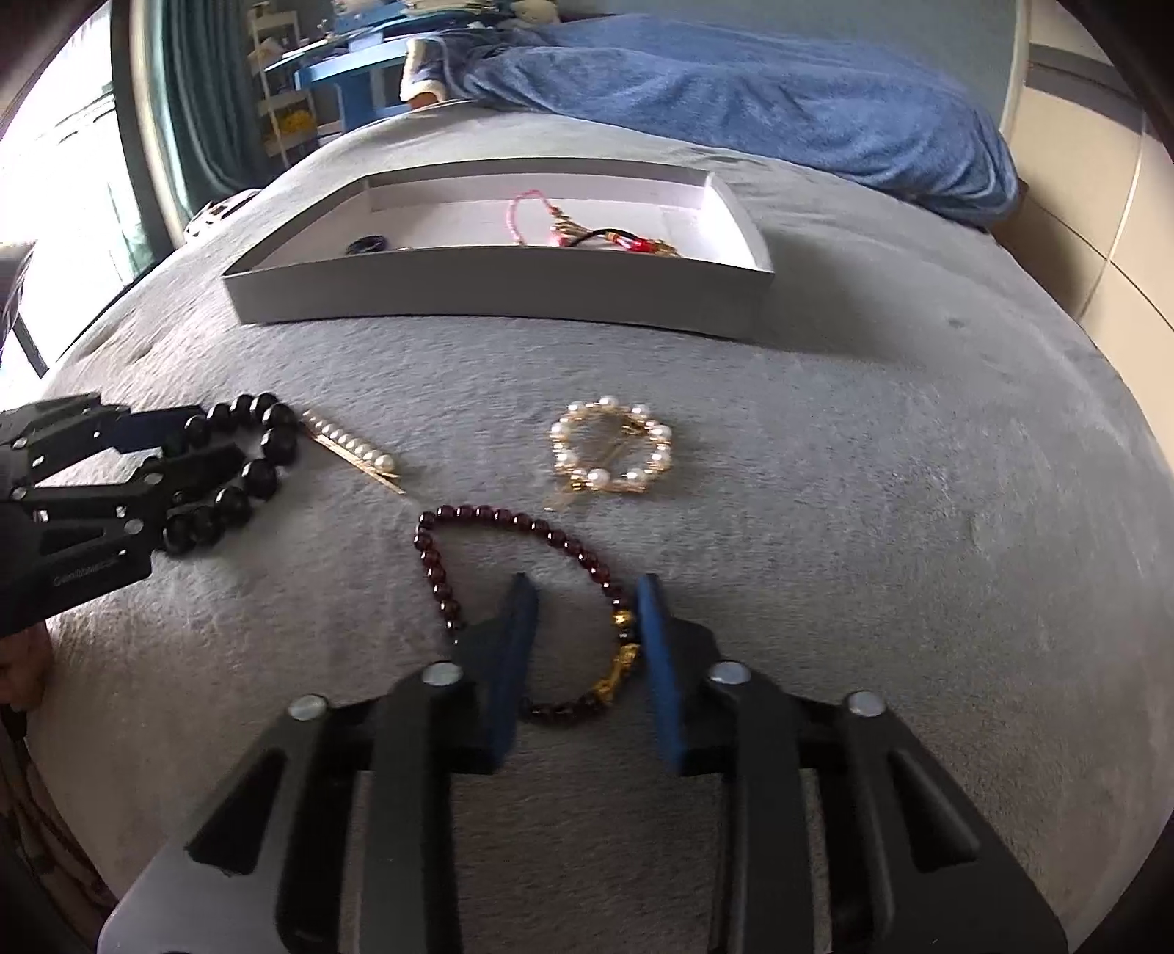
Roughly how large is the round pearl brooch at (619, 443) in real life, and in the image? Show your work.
Actual size ≈ 3.9 cm
Endpoints: (552, 443), (671, 443)
Size in the image = 671 − 552 = 119 px
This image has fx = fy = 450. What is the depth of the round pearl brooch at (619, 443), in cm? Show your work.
Distance = focal length × actual size / size in the image = 450 × 3.9 / 119 = 14.7 cm
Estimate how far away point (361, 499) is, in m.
0.13
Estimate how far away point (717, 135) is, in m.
0.66
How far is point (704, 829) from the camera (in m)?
0.08
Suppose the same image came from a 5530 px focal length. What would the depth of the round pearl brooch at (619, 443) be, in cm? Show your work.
Distance = focal length × actual size / size in the image = 5530 × 3.9 / 119 = 181.2 cm
